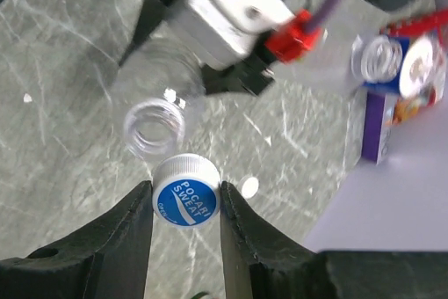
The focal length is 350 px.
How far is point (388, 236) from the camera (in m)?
0.689
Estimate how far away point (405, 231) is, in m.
0.674
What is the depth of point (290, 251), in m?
0.075
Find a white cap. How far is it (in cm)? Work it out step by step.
Position in the image: (186, 179)
Edges: (187, 154), (187, 227)
Apparent size = 227 - 154 = 73 px
True size ≈ 3.1 cm
Depth = focal length * true size / apparent size = 350 * 3.1 / 73 = 14.9 cm
